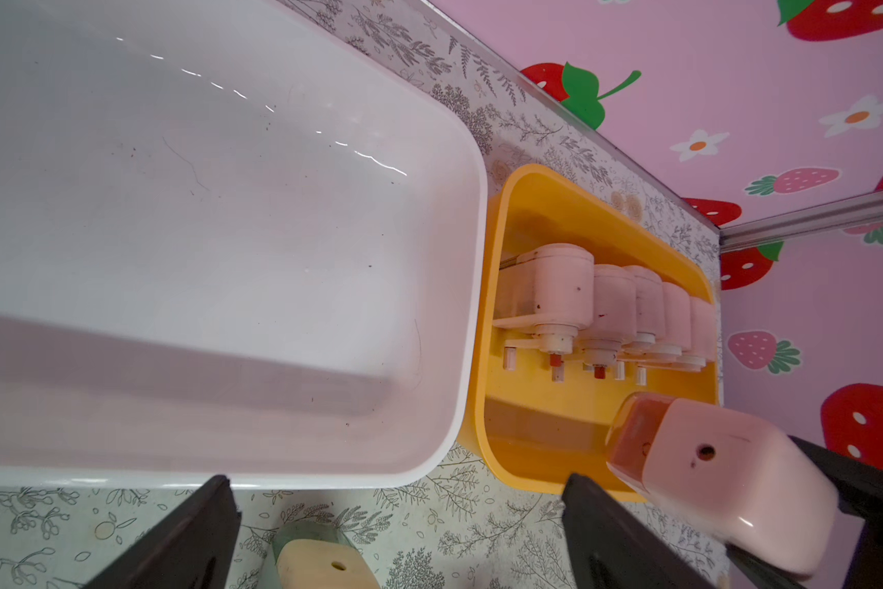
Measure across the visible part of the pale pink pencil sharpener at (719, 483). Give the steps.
Actual span ~ 6.2 cm
Opposite edges: (698, 528), (753, 416)
Span in pixels = sqrt((753 - 698)**2 + (528 - 416)**2) = 125 px
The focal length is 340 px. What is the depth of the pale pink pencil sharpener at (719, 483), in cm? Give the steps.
Depth = focal length * actual span / span in pixels = 340 * 6.2 / 125 = 16.9 cm
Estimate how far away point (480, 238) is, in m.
0.261
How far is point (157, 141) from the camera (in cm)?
23.0
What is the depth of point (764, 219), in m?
0.600
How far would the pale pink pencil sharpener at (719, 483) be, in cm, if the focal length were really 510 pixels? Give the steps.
Depth = focal length * actual span / span in pixels = 510 * 6.2 / 125 = 25.3 cm
